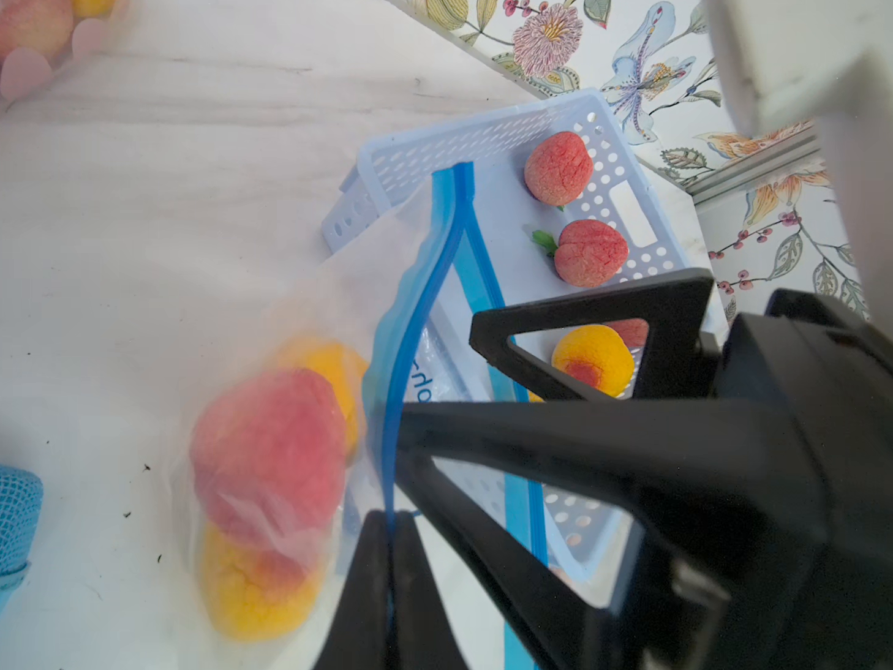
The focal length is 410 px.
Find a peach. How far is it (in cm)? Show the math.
Location: (560, 166)
Edges: (540, 143), (576, 197)
Size in the image = sqrt((576 - 540)**2 + (197 - 143)**2) = 65 px
Real size ~ 6.0 cm
Distance from the camera = focal length * real size / size in the image = 410 * 6.0 / 65 = 37.8 cm
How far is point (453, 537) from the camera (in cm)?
9.8
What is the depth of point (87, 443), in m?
0.19
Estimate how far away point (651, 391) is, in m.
0.13
